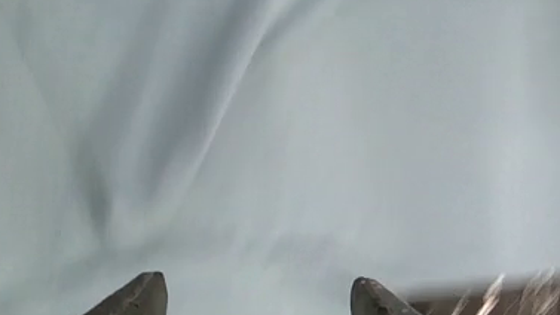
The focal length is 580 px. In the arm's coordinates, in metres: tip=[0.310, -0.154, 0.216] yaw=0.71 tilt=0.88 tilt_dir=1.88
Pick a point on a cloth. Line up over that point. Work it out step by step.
Cloth: pixel (274, 76)
Going straight down, the gripper lands at: (113, 219)
Error right in the image ≈ 0.098 m
Error up in the image ≈ 0.086 m
Image right, in the arm's axes = (cos(yaw), sin(yaw)) = (cos(0.71), sin(0.71)) = (0.758, 0.652)
Image up, in the arm's axes = (-sin(yaw), cos(yaw)) = (-0.652, 0.758)
Move = error right × image right + error up × image up = 0.098 × (0.758, 0.652) + 0.086 × (-0.652, 0.758) = (0.018, 0.129) m
Goal = tip + move = (0.310, -0.154) + (0.018, 0.129) = (0.328, -0.025) m
Length of the move = √(0.018² + 0.129²) = 0.130 m
Lined up already (within 0.02 m)? 0.130 ≥ 0.02, so no
